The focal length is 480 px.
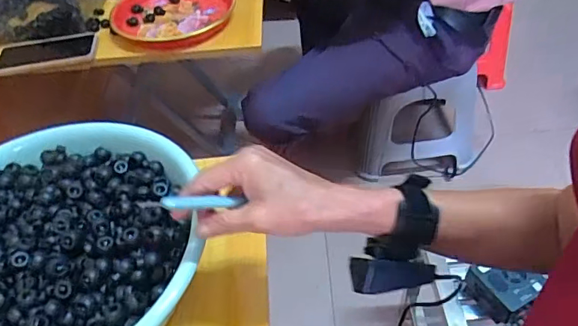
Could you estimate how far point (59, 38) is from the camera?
0.830 meters

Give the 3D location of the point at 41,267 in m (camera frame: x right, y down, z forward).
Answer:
(-0.212, 0.089, 0.408)

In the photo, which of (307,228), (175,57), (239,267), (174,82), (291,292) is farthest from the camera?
(174,82)

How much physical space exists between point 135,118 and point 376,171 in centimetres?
60.4

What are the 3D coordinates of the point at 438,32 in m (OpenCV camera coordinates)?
(0.281, -0.245, 0.899)

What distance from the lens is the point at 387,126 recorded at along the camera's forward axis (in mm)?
1107

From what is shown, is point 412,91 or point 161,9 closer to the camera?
point 161,9

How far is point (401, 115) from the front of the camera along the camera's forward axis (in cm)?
108.7

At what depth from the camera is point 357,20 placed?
0.995 meters

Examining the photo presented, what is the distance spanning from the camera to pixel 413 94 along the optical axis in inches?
39.99

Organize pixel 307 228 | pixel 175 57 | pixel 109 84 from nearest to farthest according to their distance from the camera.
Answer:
1. pixel 307 228
2. pixel 175 57
3. pixel 109 84

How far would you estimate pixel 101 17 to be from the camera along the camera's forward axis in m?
0.879

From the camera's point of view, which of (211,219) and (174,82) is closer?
(211,219)

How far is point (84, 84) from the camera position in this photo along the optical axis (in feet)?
3.426

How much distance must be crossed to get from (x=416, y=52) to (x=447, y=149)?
1.141ft

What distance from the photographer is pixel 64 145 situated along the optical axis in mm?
529

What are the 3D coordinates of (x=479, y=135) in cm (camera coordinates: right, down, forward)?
(46.9, -6.7, 117.6)

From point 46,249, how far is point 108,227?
2.13 inches

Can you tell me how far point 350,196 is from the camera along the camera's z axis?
0.365 metres

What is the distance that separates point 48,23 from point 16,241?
20.09 inches

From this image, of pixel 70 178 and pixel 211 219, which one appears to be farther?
pixel 70 178

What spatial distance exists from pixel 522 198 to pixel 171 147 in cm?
33.5

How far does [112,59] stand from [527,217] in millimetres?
679
